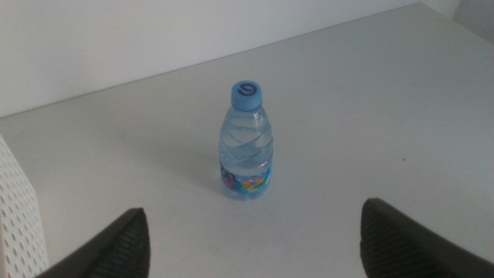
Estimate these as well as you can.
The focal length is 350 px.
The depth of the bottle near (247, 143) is 0.36 m.
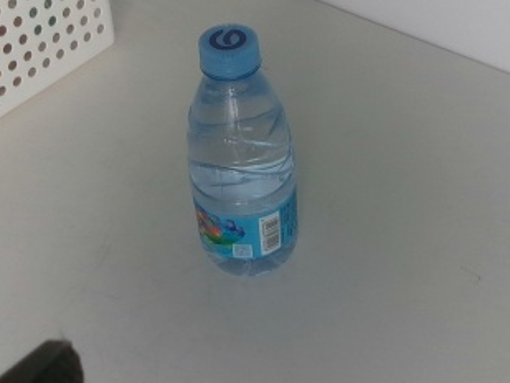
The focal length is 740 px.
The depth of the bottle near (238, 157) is 0.41 m.
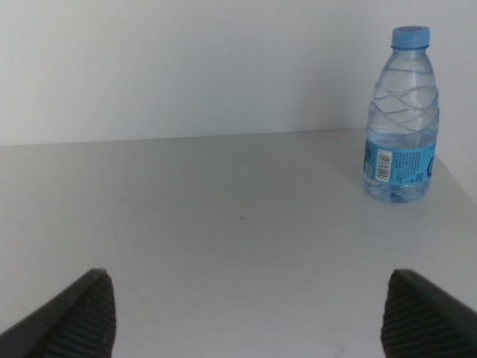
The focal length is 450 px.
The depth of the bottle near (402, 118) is 0.41 m.
